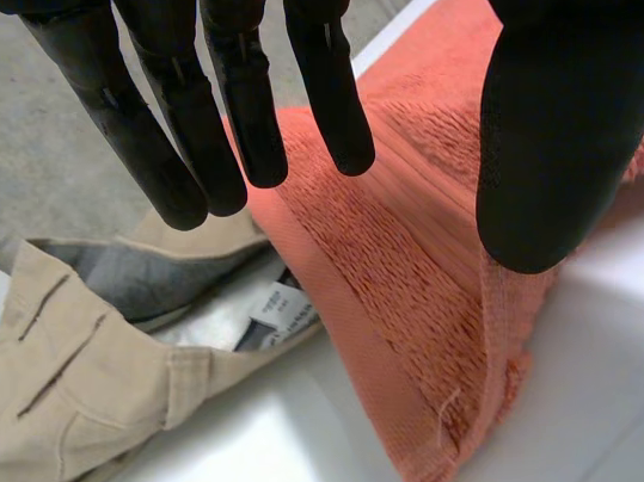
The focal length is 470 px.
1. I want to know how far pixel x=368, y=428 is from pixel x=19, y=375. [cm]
19.0
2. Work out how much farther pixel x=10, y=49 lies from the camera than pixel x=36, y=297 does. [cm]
18.9
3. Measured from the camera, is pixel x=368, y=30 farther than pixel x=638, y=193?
Yes
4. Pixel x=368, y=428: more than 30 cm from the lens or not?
No
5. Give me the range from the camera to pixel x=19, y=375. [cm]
22.8
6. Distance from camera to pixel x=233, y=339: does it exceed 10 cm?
Yes
